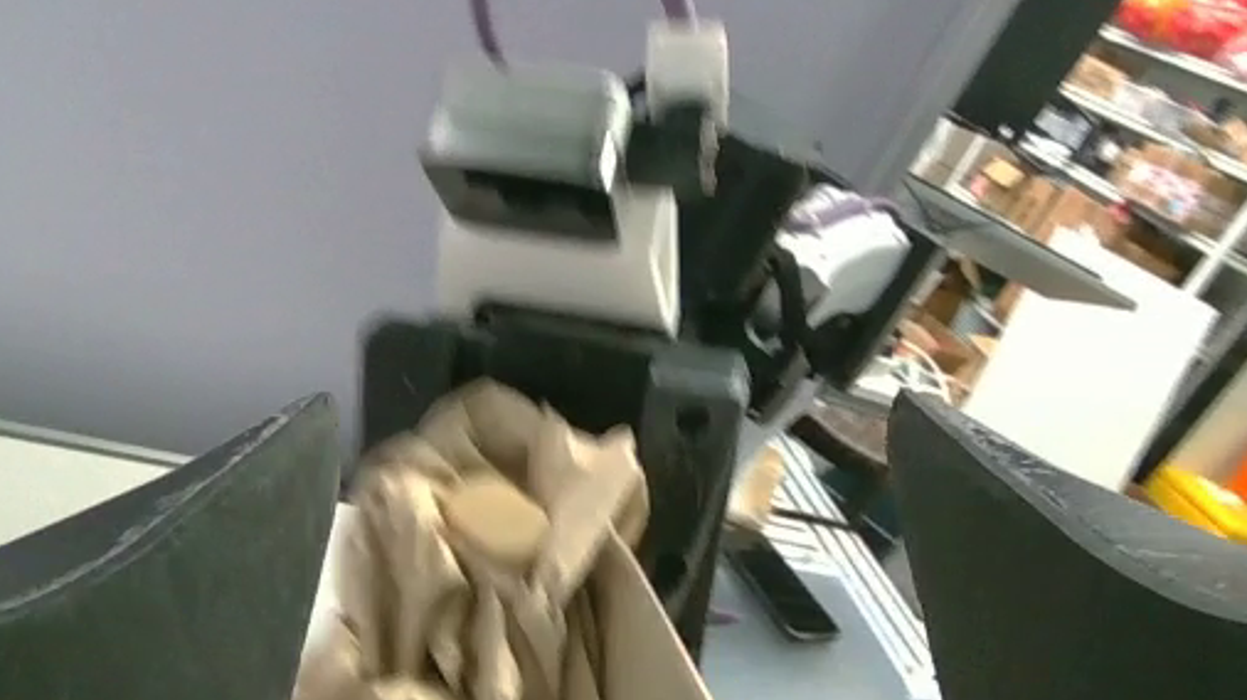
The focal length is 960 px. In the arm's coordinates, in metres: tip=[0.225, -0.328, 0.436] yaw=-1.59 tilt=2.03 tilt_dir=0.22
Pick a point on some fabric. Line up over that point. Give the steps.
Fabric: pixel (494, 659)
Going straight down, the gripper lands at: (536, 546)
Gap right in the picture ≈ 0.000 m
Gap up in the picture ≈ -0.015 m
Picture right, in the arm's axes = (cos(yaw), sin(yaw)) = (cos(-1.59), sin(-1.59)) = (-0.019, -1.000)
Picture up, in the arm's axes = (-sin(yaw), cos(yaw)) = (1.000, -0.019)
Move = gap right · picture right + gap up · picture up = 0.000 · (-0.019, -1.000) + (-0.015) · (1.000, -0.019) = (-0.015, 0.000) m
New position = tip + move = (0.225, -0.328) + (-0.015, 0.000) = (0.210, -0.328) m
Length of the move = √((-0.015)² + 0.000²) = 0.015 m
Lined up before moving (within 0.02 m)? 0.015 < 0.02, so yes
